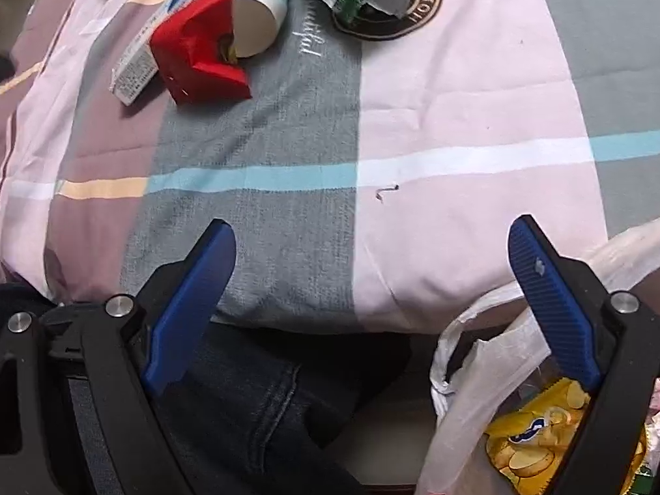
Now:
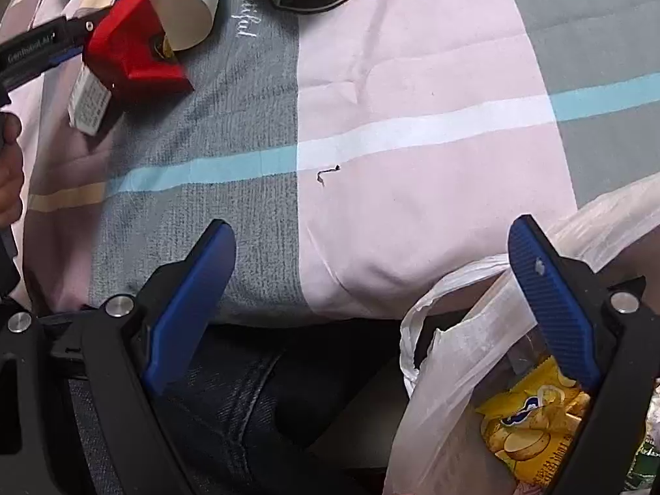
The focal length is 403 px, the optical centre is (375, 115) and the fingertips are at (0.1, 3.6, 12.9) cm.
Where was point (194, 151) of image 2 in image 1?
[250, 158]
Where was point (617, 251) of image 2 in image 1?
[641, 277]
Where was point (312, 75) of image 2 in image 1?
[375, 99]
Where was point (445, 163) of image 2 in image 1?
[497, 190]
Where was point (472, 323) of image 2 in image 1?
[514, 334]
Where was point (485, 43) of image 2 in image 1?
[536, 86]
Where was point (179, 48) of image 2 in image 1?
[242, 55]
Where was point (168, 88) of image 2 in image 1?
[226, 92]
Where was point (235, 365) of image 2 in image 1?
[268, 367]
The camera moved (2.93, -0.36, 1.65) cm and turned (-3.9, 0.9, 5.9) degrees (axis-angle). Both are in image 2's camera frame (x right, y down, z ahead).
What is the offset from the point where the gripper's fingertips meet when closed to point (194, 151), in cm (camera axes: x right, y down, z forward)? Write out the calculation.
In image 1: (250, 158)
Lens distortion: too large to triangulate
Depth ≈ 21.9 cm
Right of the camera ≈ -10.7 cm
Down from the camera ≈ 2.1 cm
Offset = (right, down, depth) - fingertips = (-10.7, 2.1, 21.9) - (0.1, 3.6, 12.9) = (-10.8, -1.5, 9.0) cm
Between the fingers? no
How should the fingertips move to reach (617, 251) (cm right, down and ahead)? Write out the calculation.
In image 1: (641, 277)
Lens distortion: too large to triangulate
Depth ≈ 13.3 cm
Right of the camera ≈ 9.7 cm
Down from the camera ≈ 5.4 cm
Offset = (right, down, depth) - fingertips = (9.7, 5.4, 13.3) - (0.1, 3.6, 12.9) = (9.6, 1.8, 0.4) cm
Between the fingers? no
